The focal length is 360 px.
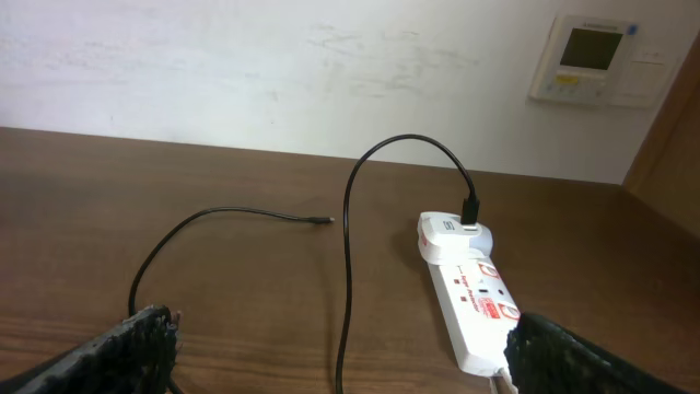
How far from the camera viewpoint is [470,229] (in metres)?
0.356

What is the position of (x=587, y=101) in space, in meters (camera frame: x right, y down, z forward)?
(0.398, -0.156, 0.581)

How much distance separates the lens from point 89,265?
33.7 cm

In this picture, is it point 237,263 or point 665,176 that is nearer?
point 237,263

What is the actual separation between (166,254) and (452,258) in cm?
28.9

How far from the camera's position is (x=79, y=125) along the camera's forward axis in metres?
0.590

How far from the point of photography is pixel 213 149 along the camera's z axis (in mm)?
602

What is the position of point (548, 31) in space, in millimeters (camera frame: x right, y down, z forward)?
(307, -251, 536)

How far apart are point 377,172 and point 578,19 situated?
14.70 inches

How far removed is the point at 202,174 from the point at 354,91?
0.881ft

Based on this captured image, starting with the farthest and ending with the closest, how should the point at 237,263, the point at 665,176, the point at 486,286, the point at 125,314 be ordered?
the point at 665,176 > the point at 237,263 > the point at 486,286 > the point at 125,314

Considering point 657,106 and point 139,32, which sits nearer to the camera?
point 139,32

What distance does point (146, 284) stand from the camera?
32.5 cm

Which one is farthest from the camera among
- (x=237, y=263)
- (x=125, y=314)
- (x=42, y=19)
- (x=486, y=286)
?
(x=42, y=19)

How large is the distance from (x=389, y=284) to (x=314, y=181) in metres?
0.231

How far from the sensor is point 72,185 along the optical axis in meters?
0.457

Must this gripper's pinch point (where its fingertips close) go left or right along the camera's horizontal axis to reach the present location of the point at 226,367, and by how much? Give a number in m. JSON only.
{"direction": "left", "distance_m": 0.089}

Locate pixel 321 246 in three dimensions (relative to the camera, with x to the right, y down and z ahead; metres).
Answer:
(-0.029, 0.058, 0.403)

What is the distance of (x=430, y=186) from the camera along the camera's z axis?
1.869ft

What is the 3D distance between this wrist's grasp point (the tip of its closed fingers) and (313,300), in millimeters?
246

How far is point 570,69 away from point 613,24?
3.09 inches

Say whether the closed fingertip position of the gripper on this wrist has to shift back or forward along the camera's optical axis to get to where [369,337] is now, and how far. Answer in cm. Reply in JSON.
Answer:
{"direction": "forward", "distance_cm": 20.6}

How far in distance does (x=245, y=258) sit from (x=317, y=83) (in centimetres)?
31.9

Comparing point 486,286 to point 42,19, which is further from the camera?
point 42,19

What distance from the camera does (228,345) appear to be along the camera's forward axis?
0.279 meters

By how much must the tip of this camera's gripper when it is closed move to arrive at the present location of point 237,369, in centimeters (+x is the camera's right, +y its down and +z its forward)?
(-8.1, 9.4, 16.7)

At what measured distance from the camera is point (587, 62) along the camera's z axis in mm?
550
